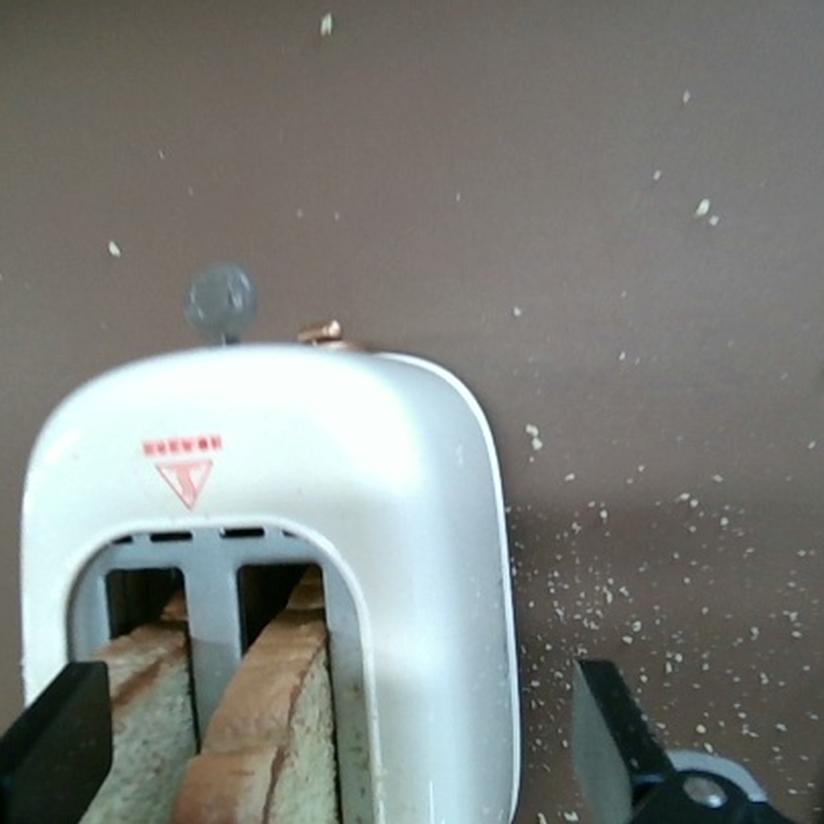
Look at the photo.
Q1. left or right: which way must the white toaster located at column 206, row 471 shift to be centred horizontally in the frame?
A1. Right.

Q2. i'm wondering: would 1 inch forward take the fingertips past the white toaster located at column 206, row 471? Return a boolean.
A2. False

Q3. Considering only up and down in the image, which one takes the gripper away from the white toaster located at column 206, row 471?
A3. Down.

